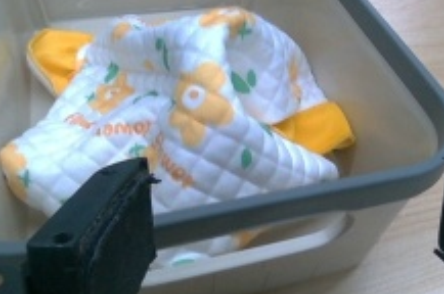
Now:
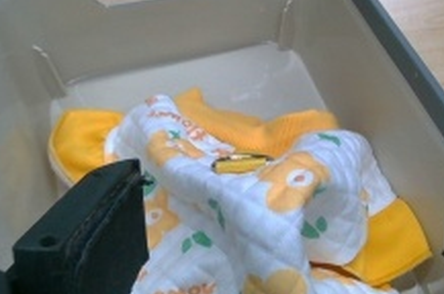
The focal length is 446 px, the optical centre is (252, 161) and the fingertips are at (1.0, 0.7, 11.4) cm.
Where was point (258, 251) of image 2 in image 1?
[189, 54]
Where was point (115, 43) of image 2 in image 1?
out of view
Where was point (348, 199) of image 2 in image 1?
[273, 54]
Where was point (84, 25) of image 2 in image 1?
out of view
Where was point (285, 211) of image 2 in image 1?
[213, 26]
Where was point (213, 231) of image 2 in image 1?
[162, 83]
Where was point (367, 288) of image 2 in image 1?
[292, 142]
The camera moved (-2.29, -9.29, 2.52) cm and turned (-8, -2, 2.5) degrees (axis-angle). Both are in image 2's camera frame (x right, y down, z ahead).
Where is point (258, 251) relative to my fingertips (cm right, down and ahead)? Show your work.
Match in image 1: (189, 54)
Lens distortion: small
Without the rotation = (189, 54) rotated by (8, 2, -2.5) degrees = (196, -11)
Parallax in y = -11 - 251 = -262 px
Pixels from centre = -11 - 161 = -172 px
Depth = (focal length * move down - pixels from centre * move ahead) / parallax = (446 * (-9.29) - (-172) * 2.52) / (-262) = (-4143.34 - (-433.44)) / (-262) = -3709.9 / (-262) = 14.2 cm
Right of the camera = (x - centre x) * depth / focal length = (258 - 252) * 14.2 / 446 = 0.2 cm
Down from the camera = (y - centre y) * depth / focal length = (251 - 161) * 14.2 / 446 = 2.9 cm
Offset = (right, down, depth) - fingertips = (0.2, 2.9, 14.2) - (1.0, 0.7, 11.4) = (-0.8, 2.2, 2.8) cm
Would closing now pinch that exact spot? no
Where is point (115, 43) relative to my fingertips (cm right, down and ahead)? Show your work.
Match in image 1: out of view, so can't triangulate
Estimated depth ≈ 28.6 cm
Right of the camera = (x - centre x) * depth / focal length = (115 - 252) * 28.6 / 446 = -8.8 cm
Down from the camera = (y - centre y) * depth / focal length = (43 - 161) * 28.6 / 446 = -7.6 cm
Offset = (right, down, depth) - fingertips = (-8.8, -7.6, 28.6) - (1.0, 0.7, 11.4) = (-9.8, -8.3, 17.2) cm
Would closing now pinch that exact spot? no
